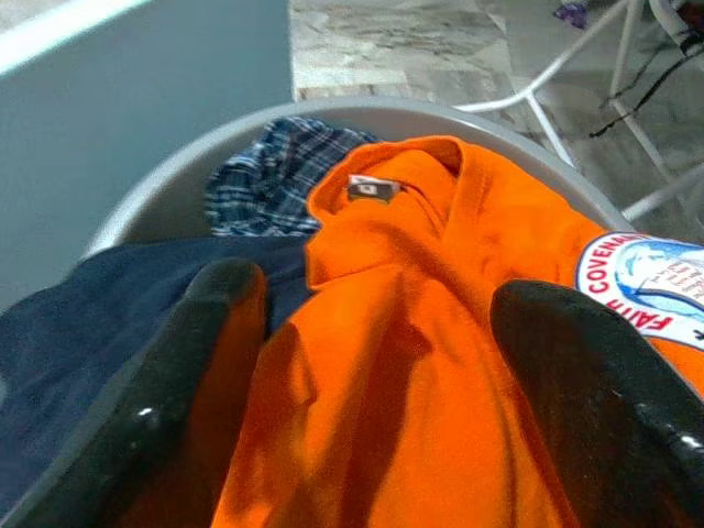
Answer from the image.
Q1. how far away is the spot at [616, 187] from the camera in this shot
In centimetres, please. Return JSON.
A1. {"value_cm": 106.0}

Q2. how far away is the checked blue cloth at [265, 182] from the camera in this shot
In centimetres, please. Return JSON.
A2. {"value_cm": 28.5}

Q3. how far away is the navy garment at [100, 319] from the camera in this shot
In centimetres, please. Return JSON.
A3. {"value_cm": 18.7}

